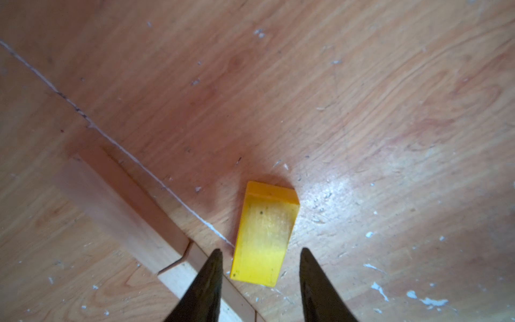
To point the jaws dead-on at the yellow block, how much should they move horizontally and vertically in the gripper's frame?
Right by 0.3 cm / up by 0.6 cm.

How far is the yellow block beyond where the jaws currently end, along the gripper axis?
0.9 cm.

